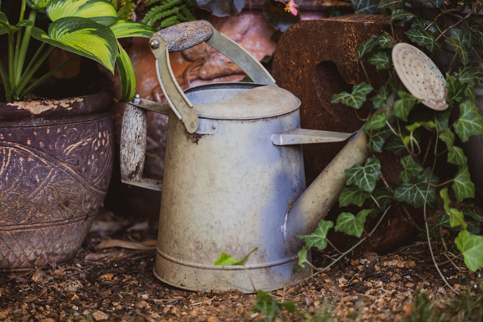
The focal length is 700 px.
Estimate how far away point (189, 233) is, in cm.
91.4
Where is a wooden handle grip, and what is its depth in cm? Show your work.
Position in the image: (132, 143)
Opposite edges: (132, 181), (134, 105)
Apparent size = sqrt((134 - 132)^2 + (181 - 105)^2) = 76 px
Real size ≈ 10.6 cm
Depth = focal length * real size / apparent size = 700 * 10.6 / 76 = 97.6 cm
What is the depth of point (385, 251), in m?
1.006
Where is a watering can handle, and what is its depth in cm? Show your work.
Position in the image: (188, 41)
Opposite edges: (156, 67), (259, 62)
Apparent size = sqrt((259 - 156)^2 + (67 - 62)^2) = 103 px
Real size ≈ 13.6 cm
Depth = focal length * real size / apparent size = 700 * 13.6 / 103 = 92.4 cm
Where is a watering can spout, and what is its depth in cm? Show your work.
Position in the image: (323, 192)
Opposite edges: (285, 243), (364, 134)
Apparent size = sqrt((364 - 285)^2 + (243 - 134)^2) = 135 px
Real size ≈ 17.2 cm
Depth = focal length * real size / apparent size = 700 * 17.2 / 135 = 89.2 cm
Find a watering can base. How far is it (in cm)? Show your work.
Position in the image: (229, 275)
Opposite edges: (154, 273), (307, 276)
Apparent size = sqrt((307 - 154)^2 + (276 - 273)^2) = 153 px
Real size ≈ 20.2 cm
Depth = focal length * real size / apparent size = 700 * 20.2 / 153 = 92.4 cm
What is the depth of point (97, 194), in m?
1.050
